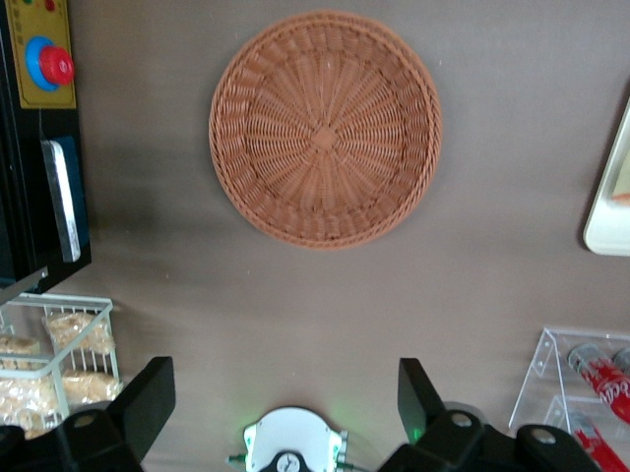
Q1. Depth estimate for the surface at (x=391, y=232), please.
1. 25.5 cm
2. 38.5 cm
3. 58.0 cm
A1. 3

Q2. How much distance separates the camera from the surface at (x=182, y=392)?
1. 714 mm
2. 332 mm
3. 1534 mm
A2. 1

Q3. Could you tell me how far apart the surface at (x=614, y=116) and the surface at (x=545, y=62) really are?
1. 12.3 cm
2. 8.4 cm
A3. 1

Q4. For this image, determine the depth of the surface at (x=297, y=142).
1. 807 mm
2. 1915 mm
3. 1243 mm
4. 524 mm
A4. 4

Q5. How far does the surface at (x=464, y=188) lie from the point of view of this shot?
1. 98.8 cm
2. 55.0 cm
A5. 2

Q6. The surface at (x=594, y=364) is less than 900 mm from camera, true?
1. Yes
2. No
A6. 1

